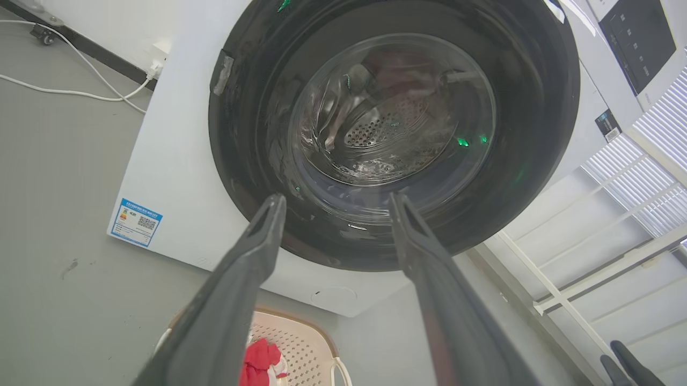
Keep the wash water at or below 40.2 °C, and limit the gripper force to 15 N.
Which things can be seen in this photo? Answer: A front-loading washing machine, a laundry basket with a red cloth in it, a white cable, a white rack and gripper fingers are in view.
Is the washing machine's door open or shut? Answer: It is shut.
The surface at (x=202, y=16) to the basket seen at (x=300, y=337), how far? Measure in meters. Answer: My estimate is 0.554 m.
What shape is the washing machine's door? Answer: The washing machine's door is round.
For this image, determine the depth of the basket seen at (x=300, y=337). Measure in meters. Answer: I'd say 0.521 m.
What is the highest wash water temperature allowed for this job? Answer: 40.2 °C
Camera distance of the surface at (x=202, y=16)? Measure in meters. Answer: Estimated at 0.291 m.
